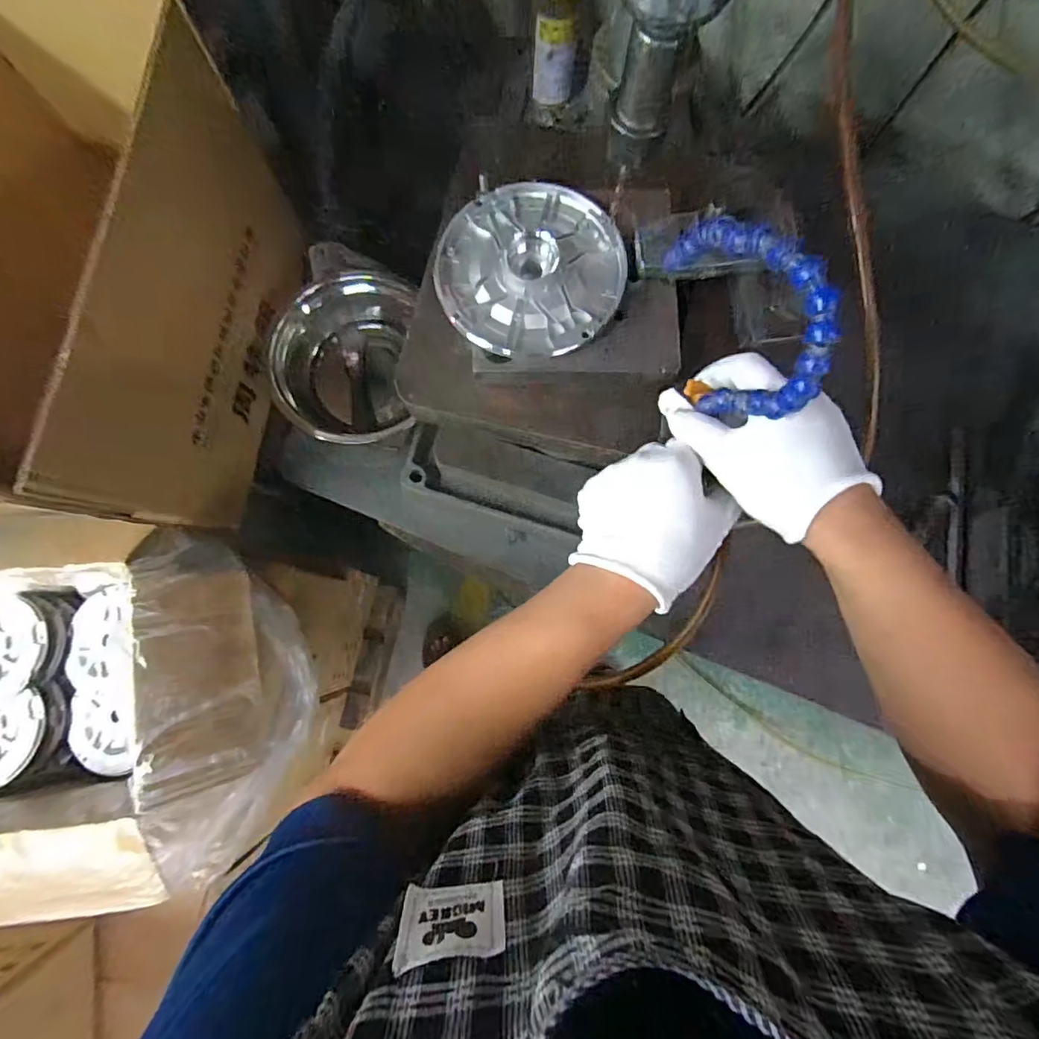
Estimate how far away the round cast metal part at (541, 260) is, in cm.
38.9
